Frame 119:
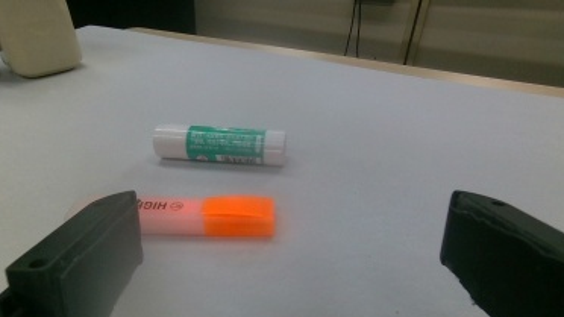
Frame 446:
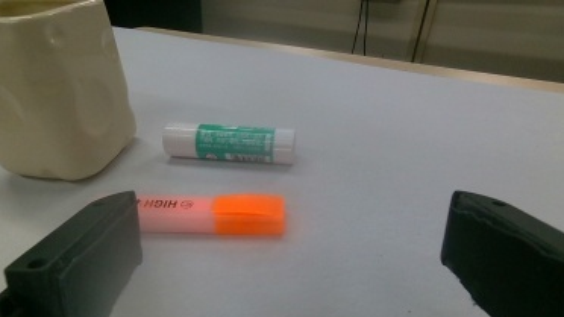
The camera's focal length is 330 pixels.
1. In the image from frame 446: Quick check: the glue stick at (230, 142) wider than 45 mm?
No
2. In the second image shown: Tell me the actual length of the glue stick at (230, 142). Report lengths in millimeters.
~97 mm
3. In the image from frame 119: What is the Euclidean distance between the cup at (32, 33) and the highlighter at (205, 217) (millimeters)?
~349 mm
